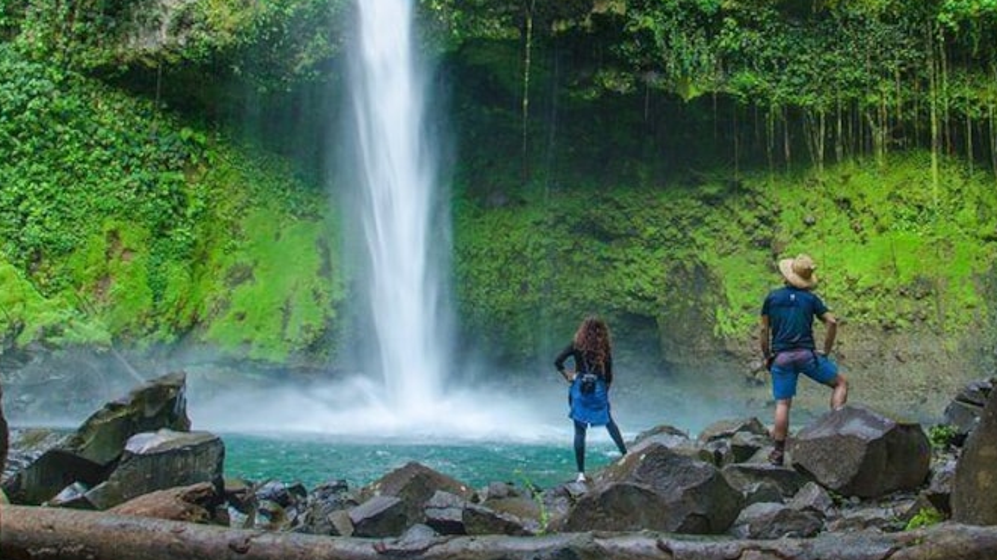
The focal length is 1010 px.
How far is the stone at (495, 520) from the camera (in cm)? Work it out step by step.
Edges: (462, 523), (535, 525)
Real size ≈ 32.9 cm
Apparent size = √((535 - 462)² + (525 - 523)²) = 73 px
Depth = focal length × real size / apparent size = 1010 × 32.9 / 73 = 455.2 cm
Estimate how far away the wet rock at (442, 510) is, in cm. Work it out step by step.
Edges: (422, 511), (464, 511)
Real size ≈ 19.4 cm
Apparent size = 464 - 422 = 42 px
Depth = focal length × real size / apparent size = 1010 × 19.4 / 42 = 466.5 cm
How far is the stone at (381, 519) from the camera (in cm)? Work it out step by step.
Edges: (349, 520), (415, 513)
Real size ≈ 31.5 cm
Apparent size = √((415 - 349)² + (520 - 513)²) = 66 px
Depth = focal length × real size / apparent size = 1010 × 31.5 / 66 = 482.0 cm
